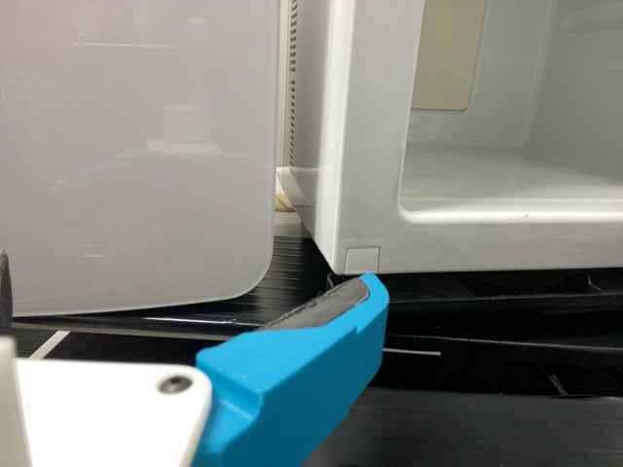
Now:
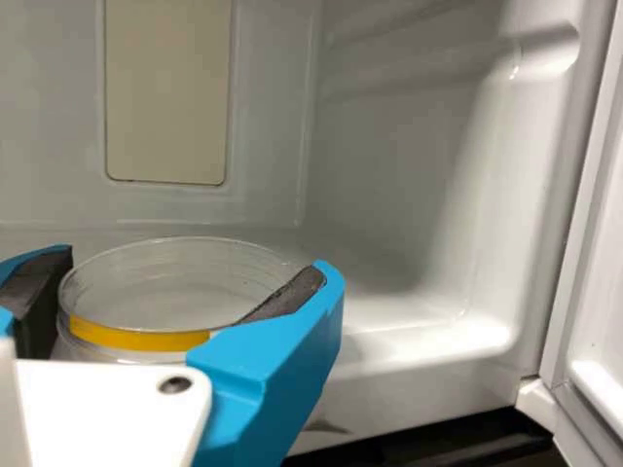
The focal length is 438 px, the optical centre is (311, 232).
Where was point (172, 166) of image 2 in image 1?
[428, 97]
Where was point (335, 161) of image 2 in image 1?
[575, 86]
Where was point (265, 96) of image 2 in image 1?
[508, 32]
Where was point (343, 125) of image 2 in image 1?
[588, 54]
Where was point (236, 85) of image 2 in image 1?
[485, 24]
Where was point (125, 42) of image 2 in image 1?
out of view
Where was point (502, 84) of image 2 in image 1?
out of view
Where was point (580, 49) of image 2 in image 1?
out of view
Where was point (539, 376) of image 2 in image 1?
out of view
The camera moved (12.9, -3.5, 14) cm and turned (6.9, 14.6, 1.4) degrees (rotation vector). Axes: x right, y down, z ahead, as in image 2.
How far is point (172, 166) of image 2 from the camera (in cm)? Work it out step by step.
In image 1: (428, 97)
Lens distortion: small
With the camera's turn undone = (428, 97) rotated by (-6.9, -14.6, -1.4) degrees = (309, 155)
Disparity in x = 309 - 172 = 137 px
Pixels from centre = 309 - 311 = -2 px
Depth = (focal length * move right - pixels from centre * move ahead) / disparity = (438 * 12.9 - (-2) * 14) / 137 = (5650.2 - (-28)) / 137 = 5678.2 / 137 = 41.4 cm
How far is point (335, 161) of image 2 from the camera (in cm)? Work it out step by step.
In image 1: (575, 86)
Lens distortion: small
With the camera's turn undone = (575, 86) rotated by (-6.9, -14.6, -1.4) degrees = (433, 151)
Disparity in x = 433 - 335 = 98 px
Pixels from centre = 433 - 311 = 122 px
Depth = (focal length * move right - pixels from centre * move ahead) / disparity = (438 * 12.9 - 122 * 14) / 98 = (5650.2 - 1708) / 98 = 3942.2 / 98 = 40.2 cm
